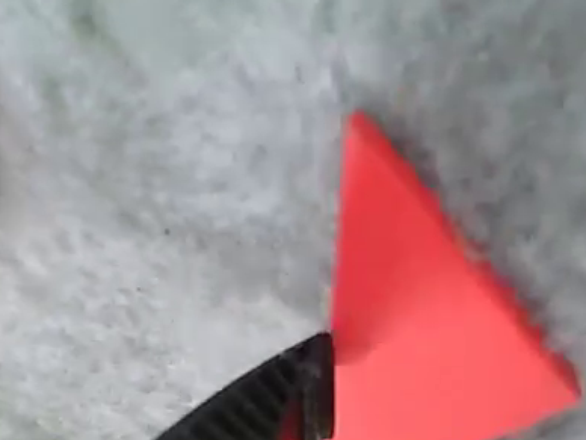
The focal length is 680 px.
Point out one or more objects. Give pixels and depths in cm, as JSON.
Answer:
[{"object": "red triangle", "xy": [435, 337], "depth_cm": 11.6}]

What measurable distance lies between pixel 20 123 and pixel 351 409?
0.076 metres

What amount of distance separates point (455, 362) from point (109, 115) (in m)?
0.072

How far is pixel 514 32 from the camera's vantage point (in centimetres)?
9.6

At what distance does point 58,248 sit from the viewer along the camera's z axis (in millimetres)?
135

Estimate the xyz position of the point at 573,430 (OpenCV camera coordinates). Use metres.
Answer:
(0.059, 0.044, 0.137)

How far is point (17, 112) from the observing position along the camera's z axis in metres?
0.120

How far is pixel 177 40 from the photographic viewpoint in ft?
0.353

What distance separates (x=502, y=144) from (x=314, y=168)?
0.102ft

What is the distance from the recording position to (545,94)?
0.100m

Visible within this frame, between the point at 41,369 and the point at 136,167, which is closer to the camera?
the point at 136,167

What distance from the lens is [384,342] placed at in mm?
119

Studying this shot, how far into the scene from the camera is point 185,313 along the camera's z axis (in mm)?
139

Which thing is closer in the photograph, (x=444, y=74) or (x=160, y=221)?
(x=444, y=74)

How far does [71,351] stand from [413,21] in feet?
0.326

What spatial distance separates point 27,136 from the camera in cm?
12.2

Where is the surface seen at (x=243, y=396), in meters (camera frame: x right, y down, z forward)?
(-0.008, 0.028, 0.107)

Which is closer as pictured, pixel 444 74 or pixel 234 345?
pixel 444 74
